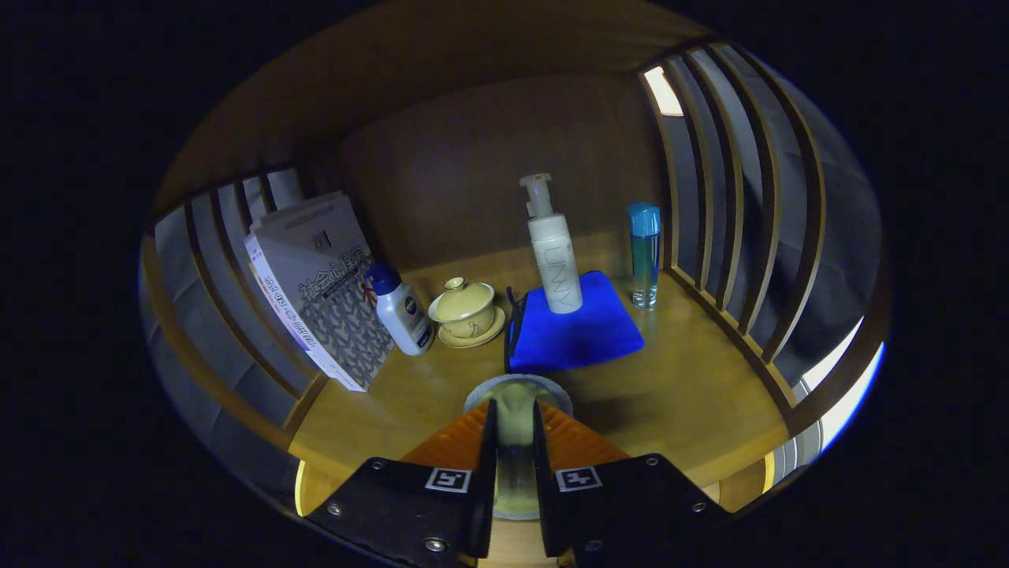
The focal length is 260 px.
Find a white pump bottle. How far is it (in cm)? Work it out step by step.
Pixel: (554, 268)
Edge pixels: (532, 248), (570, 239)
Size in pixels = √((570 - 532)² + (248 - 239)²) = 39 px
Actual size ≈ 4.3 cm
Depth = focal length × actual size / size in pixels = 260 × 4.3 / 39 = 28.7 cm
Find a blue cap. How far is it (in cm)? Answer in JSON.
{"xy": [383, 279], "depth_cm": 26.5}
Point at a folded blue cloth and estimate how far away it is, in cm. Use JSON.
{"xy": [579, 335], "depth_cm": 26.5}
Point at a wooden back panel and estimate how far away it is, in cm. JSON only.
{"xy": [473, 166], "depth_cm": 29.5}
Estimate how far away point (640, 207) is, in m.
0.234
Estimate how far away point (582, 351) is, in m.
0.246
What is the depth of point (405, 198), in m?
0.320
